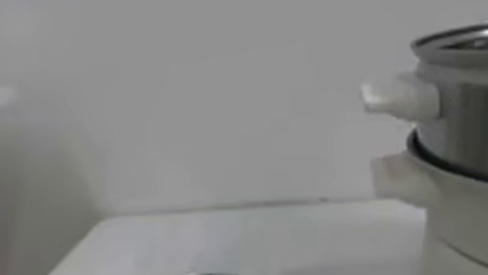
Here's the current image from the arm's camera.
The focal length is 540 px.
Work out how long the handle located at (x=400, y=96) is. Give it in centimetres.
4.8 centimetres.
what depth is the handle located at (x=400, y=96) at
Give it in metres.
0.356 metres.
